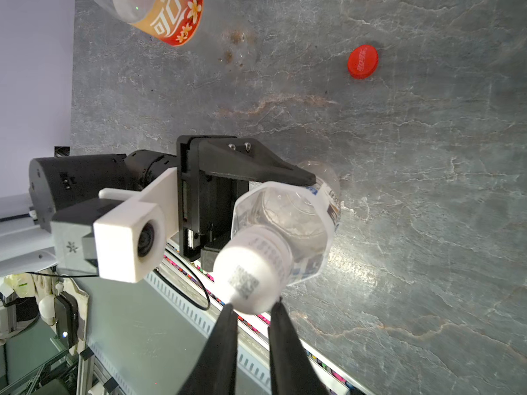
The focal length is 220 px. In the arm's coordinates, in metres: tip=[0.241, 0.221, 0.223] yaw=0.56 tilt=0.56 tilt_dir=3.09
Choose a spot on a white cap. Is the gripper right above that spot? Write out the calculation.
White cap: at (252, 265)
Where the gripper would land: (328, 210)
Error right in the picture ≈ 0.000 m
Error up in the picture ≈ 0.023 m, after correcting for the viewing angle (in raw pixels, the point is below the landing spot)
Picture right, in the arm's axes = (cos(yaw), sin(yaw)) = (cos(0.56), sin(0.56)) = (0.847, 0.531)
Picture up, in the arm's axes = (-sin(yaw), cos(yaw)) = (-0.531, 0.847)
Move = error right · picture right + error up · picture up = 0.000 · (0.847, 0.531) + 0.023 · (-0.531, 0.847) = (-0.012, 0.019) m
Target = tip + move = (0.241, 0.221) + (-0.012, 0.019) = (0.229, 0.240) m
Length of the move = √((-0.012)² + 0.019²) = 0.022 m
Lined up (within 0.02 m)? 0.022 ≥ 0.02, so no
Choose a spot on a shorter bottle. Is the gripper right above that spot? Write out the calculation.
Shorter bottle: at (276, 250)
Where the gripper would land: (328, 210)
Error right in the picture ≈ 0.006 m, after correcting for the viewing angle (in raw pixels, the point is left of the landing spot)
Error up in the picture ≈ 0.027 m, after correcting for the viewing angle (in raw pixels, the point is below the landing spot)
Picture right, in the arm's axes = (cos(yaw), sin(yaw)) = (cos(0.56), sin(0.56)) = (0.847, 0.531)
Picture up, in the arm's axes = (-sin(yaw), cos(yaw)) = (-0.531, 0.847)
Move = error right · picture right + error up · picture up = 0.006 · (0.847, 0.531) + 0.027 · (-0.531, 0.847) = (-0.009, 0.026) m
Target = tip + move = (0.241, 0.221) + (-0.009, 0.026) = (0.232, 0.247) m
Length of the move = √((-0.009)² + 0.026²) = 0.028 m
Lined up (within 0.02 m)? 0.028 ≥ 0.02, so no
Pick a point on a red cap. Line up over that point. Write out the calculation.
Red cap: at (364, 56)
Where the gripper would land: (328, 210)
Error right in the picture ≈ 0.029 m
Error up in the picture ≈ 0.160 m
Picture right, in the arm's axes = (cos(yaw), sin(yaw)) = (cos(0.56), sin(0.56)) = (0.847, 0.531)
Picture up, in the arm's axes = (-sin(yaw), cos(yaw)) = (-0.531, 0.847)
Move = error right · picture right + error up · picture up = 0.029 · (0.847, 0.531) + 0.160 · (-0.531, 0.847) = (-0.060, 0.151) m
Target = tip + move = (0.241, 0.221) + (-0.060, 0.151) = (0.181, 0.372) m
Length of the move = √((-0.060)² + 0.151²) = 0.162 m
Lined up before the move (within 0.02 m)? 0.162 ≥ 0.02, so no
